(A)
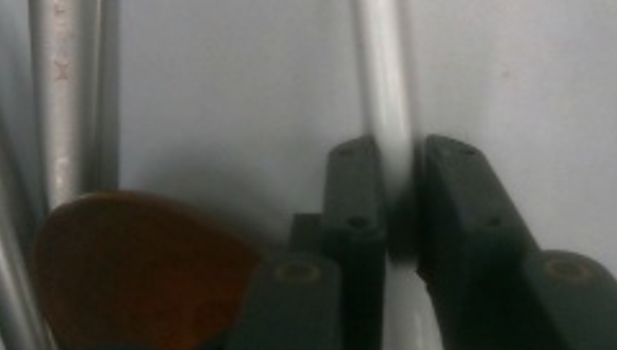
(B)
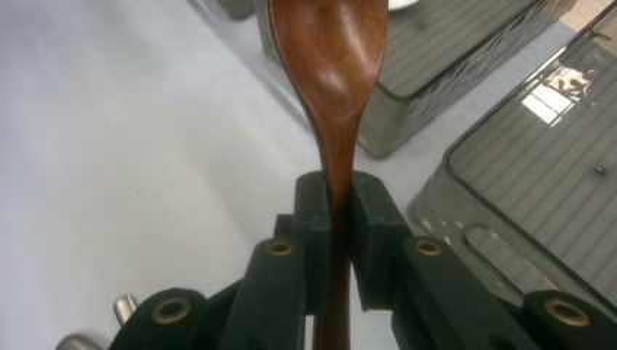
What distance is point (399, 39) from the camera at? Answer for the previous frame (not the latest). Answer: 9.8 centimeters
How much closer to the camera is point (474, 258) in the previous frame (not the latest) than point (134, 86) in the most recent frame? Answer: 20.4 centimeters
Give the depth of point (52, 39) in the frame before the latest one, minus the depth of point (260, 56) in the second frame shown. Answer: -18.0 centimeters
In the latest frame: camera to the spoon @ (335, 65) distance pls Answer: 8.8 centimeters
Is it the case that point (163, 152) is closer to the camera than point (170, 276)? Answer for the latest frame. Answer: Nope
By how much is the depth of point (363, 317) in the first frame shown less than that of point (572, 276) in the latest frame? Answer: 5.0 centimeters
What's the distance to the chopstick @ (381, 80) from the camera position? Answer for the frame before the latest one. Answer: 9.6 centimeters
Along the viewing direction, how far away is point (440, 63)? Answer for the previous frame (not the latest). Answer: 9.9 centimeters
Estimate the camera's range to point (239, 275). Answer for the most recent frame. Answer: 21.0 centimeters
